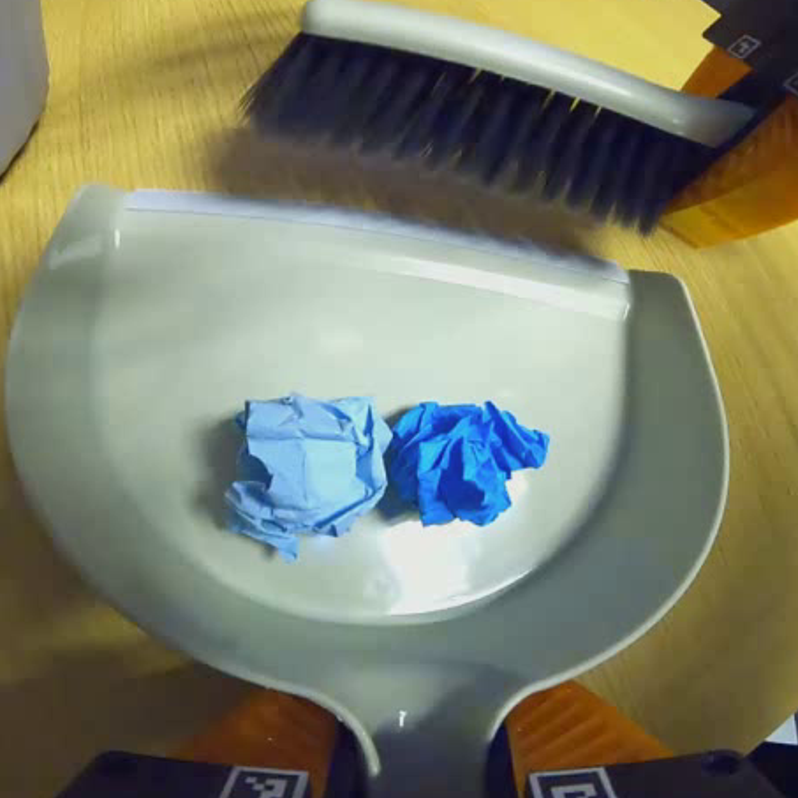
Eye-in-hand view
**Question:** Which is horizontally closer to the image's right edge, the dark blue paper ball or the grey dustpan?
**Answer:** The dark blue paper ball.

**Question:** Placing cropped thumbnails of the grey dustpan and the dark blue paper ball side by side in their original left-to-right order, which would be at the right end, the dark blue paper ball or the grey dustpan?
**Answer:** The dark blue paper ball.

